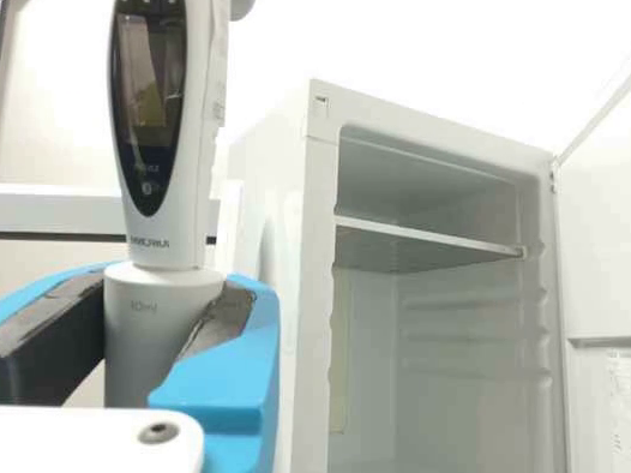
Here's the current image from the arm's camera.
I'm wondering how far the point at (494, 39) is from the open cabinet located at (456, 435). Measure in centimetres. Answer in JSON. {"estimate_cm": 53.2}
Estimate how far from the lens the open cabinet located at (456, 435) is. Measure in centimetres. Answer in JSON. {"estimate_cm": 64.9}
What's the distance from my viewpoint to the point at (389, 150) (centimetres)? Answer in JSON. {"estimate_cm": 53.4}
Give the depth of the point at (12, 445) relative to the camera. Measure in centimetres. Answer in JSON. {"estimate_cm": 6.4}
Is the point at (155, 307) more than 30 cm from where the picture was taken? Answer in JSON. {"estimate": false}
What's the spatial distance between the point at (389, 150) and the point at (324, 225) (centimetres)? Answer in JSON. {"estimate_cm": 13.0}
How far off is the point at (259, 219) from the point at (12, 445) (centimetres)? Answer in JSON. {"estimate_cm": 46.5}
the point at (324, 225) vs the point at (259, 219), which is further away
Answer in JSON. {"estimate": "point at (259, 219)"}
